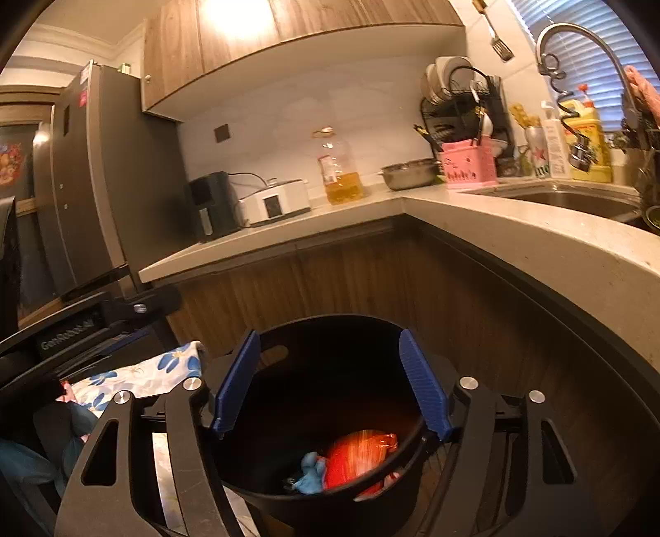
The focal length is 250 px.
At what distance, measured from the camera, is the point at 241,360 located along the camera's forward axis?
98mm

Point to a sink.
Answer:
[569,198]

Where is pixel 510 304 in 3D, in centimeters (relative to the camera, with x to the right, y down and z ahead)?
(22.6, 4.3, 25.7)

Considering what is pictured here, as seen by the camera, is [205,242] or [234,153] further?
[234,153]

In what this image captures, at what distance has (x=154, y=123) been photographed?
2.939ft

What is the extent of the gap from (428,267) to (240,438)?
588 mm

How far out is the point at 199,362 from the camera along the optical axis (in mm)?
393

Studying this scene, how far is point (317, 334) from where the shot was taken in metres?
0.304

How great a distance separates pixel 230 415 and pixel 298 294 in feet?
2.335

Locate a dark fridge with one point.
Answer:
[91,186]

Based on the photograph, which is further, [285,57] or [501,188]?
[285,57]

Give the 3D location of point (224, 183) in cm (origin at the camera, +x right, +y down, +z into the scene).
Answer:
(-48.7, -40.4, 107.5)

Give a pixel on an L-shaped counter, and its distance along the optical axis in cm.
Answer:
(495,223), 22.0 cm

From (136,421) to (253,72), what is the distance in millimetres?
1279

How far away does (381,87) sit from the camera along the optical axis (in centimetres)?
102.8

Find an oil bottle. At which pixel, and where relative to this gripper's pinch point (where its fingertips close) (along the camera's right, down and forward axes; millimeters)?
[340, 174], offset (48, -423, 848)

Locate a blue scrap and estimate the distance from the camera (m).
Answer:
(312, 475), 0.273 m

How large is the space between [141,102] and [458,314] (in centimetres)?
148.7

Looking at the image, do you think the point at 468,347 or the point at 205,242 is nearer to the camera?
the point at 468,347

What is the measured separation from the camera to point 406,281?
2.484ft

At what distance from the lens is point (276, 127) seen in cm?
112.3

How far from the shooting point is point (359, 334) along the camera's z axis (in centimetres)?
28.2
